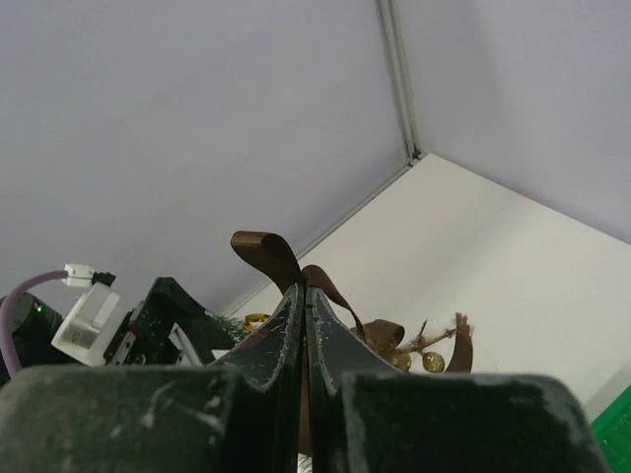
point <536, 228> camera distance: 74.9 centimetres
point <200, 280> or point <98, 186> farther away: point <200, 280>
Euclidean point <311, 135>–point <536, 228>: 49.1 centimetres
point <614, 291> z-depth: 63.1 centimetres
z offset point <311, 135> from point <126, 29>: 27.8 centimetres
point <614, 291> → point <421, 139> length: 53.6 centimetres
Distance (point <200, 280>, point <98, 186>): 30.0 centimetres
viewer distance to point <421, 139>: 97.9 centimetres
